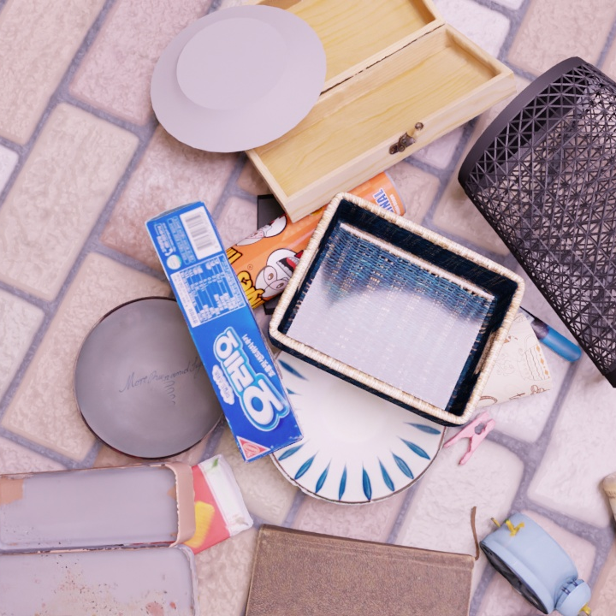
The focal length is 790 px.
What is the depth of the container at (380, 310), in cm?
69.4
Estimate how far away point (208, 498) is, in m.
0.728
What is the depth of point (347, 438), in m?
0.718
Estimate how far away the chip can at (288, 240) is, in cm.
76.2
